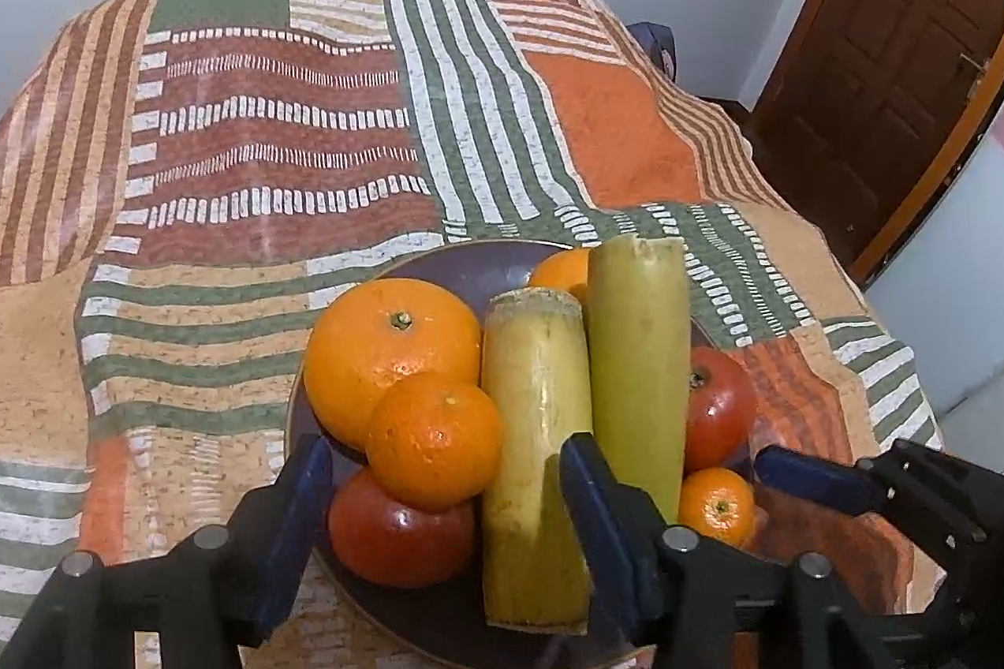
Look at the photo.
Input: In the picture, if the small orange at (436, 431) slid a little to the right, would the sideways gap between the small orange at (436, 431) and the red tomato at (721, 393) widen?
A) yes
B) no
Output: B)
Input: If a laser dot intended for the red tomato at (721, 393) fell on the small orange at (436, 431), would the dot be off to the left or right of where it should be?
A) right
B) left
Output: B)
